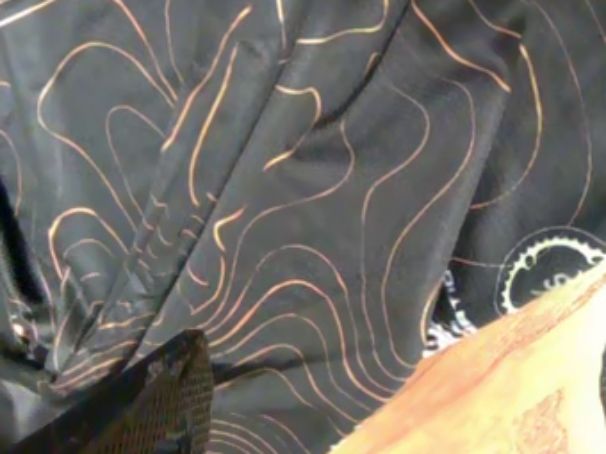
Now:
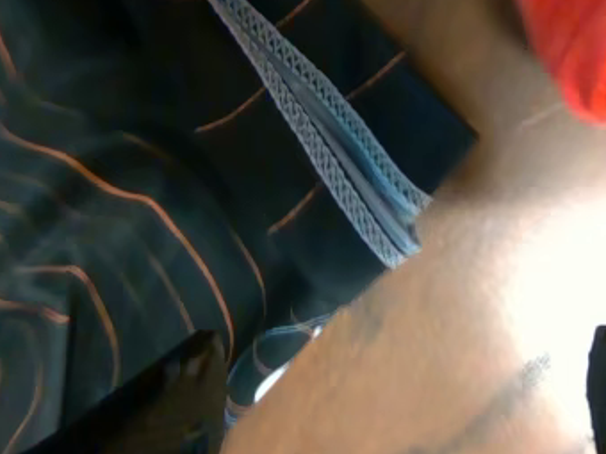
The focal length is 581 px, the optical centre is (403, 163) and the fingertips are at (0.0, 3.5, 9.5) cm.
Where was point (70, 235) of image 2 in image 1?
out of view
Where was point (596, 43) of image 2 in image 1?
out of view
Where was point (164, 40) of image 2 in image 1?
out of view
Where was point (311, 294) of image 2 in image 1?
out of view
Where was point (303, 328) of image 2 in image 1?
out of view
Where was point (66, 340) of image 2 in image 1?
[501, 112]
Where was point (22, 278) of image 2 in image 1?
[481, 38]
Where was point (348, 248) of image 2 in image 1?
out of view
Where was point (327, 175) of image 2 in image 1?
out of view
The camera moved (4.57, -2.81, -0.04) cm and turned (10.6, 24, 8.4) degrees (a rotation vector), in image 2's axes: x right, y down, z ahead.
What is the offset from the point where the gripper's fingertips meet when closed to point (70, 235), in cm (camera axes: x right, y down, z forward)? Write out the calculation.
Same point in image 1: out of view, so can't triangulate
Depth by eye ~ 13.2 cm
Right of the camera = (x - centre x) * depth / focal length = (70 - 403) * 13.2 / 581 = -7.6 cm
Down from the camera = (y - centre y) * depth / focal length = (235 - 163) * 13.2 / 581 = 1.6 cm
From the fingertips = (right, down, depth) - fingertips = (-7.6, 1.6, 13.2) - (0.0, 3.5, 9.5) = (-7.6, -1.9, 3.7) cm
Between the fingers? no
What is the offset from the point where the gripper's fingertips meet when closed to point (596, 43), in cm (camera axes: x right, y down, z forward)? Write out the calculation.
Same point in image 1: out of view, so can't triangulate
Depth by eye ~ 9.6 cm
Right of the camera = (x - centre x) * depth / focal length = (596 - 403) * 9.6 / 581 = 3.2 cm
Down from the camera = (y - centre y) * depth / focal length = (43 - 163) * 9.6 / 581 = -2.0 cm
From the fingertips = (right, down, depth) - fingertips = (3.2, -2.0, 9.6) - (0.0, 3.5, 9.5) = (3.2, -5.5, 0.1) cm
Between the fingers? no
